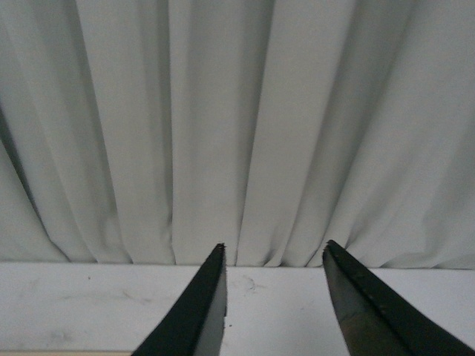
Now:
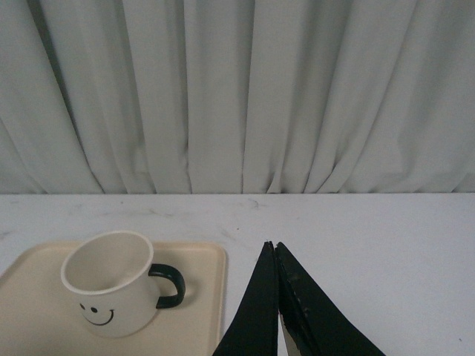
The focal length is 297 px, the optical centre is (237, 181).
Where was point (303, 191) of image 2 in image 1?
[306, 265]
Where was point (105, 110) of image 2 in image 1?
[65, 182]
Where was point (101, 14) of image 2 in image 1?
[56, 70]
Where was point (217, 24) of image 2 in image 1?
[215, 88]
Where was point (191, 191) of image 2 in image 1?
[174, 263]
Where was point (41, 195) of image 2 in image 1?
out of view
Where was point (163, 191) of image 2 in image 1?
[141, 262]
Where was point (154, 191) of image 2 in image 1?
[130, 261]
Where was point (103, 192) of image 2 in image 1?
[67, 260]
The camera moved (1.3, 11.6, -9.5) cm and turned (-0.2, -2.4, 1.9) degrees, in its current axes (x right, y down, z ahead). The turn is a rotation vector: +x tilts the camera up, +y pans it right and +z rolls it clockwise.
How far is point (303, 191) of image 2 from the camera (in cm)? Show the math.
Match in image 1: (306, 265)
Lens distortion: small
Without the rotation = (306, 265) rotated by (0.2, 2.4, -1.9) degrees = (322, 262)
Parallax in y = 262 − 191 = 71 px
Pixels from centre = 262 − 181 = 81 px
Depth = (focal length × move down − pixels from centre × move ahead) / parallax = (297 × 11.6 − 81 × (-9.5)) / 71 = (3445.2 − (-769.5)) / 71 = 4214.7 / 71 = 59.4 cm
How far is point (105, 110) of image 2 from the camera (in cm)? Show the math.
Match in image 1: (65, 182)
Lens distortion: small
Without the rotation = (65, 182) rotated by (0.2, 2.4, -1.9) degrees = (81, 186)
Parallax in y = 186 − 110 = 76 px
Pixels from centre = 186 − 181 = 5 px
Depth = (focal length × move down − pixels from centre × move ahead) / parallax = (297 × 11.6 − 5 × (-9.5)) / 76 = (3445.2 − (-47.5)) / 76 = 3492.7 / 76 = 46.0 cm
